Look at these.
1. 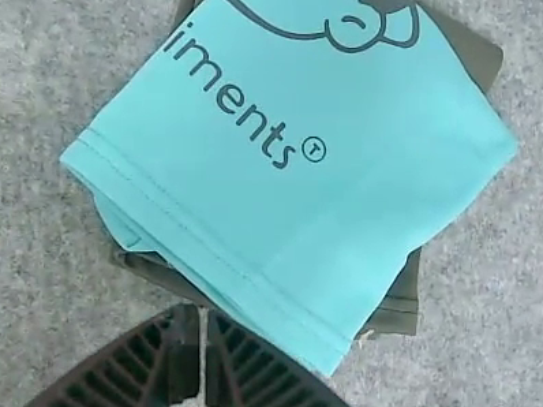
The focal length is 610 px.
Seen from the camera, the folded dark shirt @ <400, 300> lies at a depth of 30.5 cm.
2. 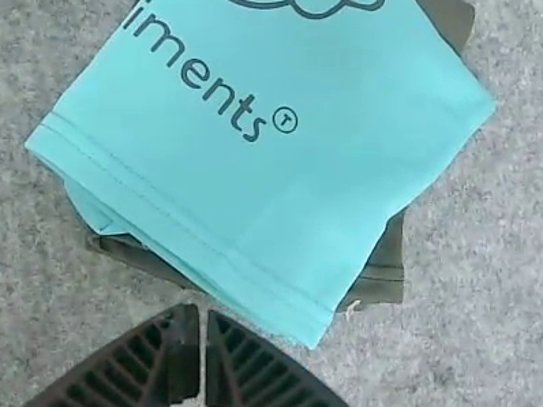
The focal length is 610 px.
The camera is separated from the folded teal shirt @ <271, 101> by 26.9 cm.
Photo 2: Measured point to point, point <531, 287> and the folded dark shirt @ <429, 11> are 16.6 cm apart.
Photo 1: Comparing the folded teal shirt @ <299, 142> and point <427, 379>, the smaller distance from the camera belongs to the folded teal shirt @ <299, 142>.
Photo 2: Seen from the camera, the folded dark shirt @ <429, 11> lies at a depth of 30.4 cm.
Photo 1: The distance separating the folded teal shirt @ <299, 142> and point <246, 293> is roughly 7.3 cm.
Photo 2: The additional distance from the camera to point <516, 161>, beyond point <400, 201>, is 8.0 cm.
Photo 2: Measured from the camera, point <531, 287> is 35.7 cm away.
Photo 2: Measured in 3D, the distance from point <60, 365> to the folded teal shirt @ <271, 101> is 15.4 cm.
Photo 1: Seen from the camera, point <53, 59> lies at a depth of 27.4 cm.
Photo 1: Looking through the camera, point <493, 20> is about 34.5 cm away.
